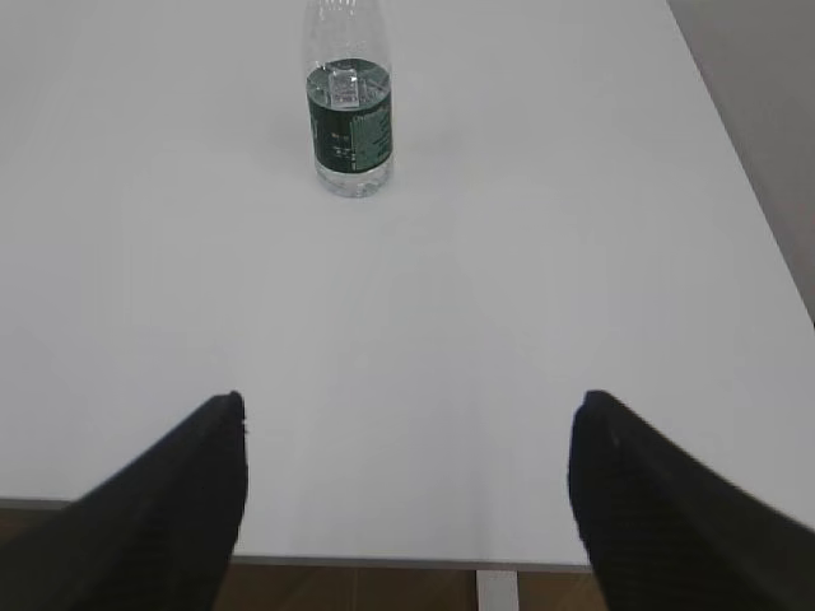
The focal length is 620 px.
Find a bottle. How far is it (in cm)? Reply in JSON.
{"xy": [347, 60], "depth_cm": 40.0}
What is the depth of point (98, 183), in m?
0.460
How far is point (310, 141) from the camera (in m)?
0.500
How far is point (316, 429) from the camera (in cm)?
35.1
